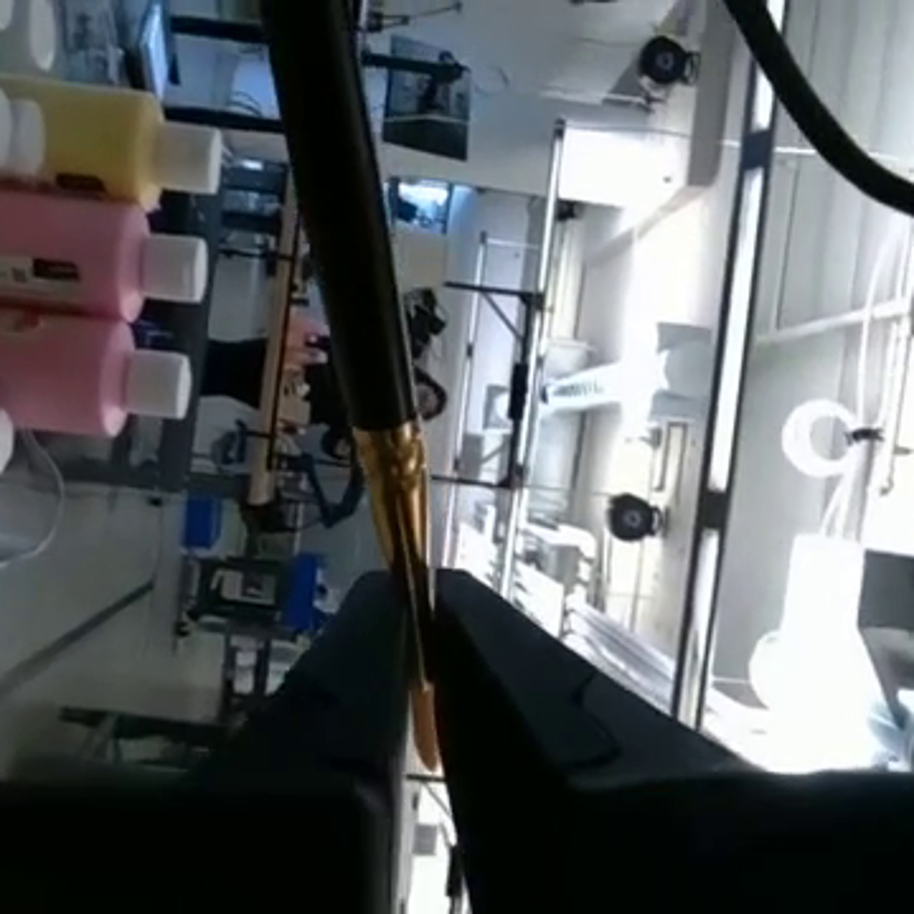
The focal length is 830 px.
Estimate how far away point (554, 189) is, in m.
2.985
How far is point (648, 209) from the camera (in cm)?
269.2
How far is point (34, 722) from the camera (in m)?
3.340
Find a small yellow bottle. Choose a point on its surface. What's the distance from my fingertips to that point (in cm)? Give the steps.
Where the fingertips would meet: pixel (427, 598), depth ≈ 10.9 cm
Small yellow bottle: pixel (123, 153), depth ≈ 33.2 cm
Ahead = object depth − fingertip depth = 33.2 − 10.9 = 22.3 cm
Right of the fingertips ≈ -10.2 cm
Down from the fingertips ≈ -14.2 cm
Straight-line distance = √(ahead² + right² + down²) = √(22.3² + (-10.2)² + (-14.2)²) = 28.3 cm
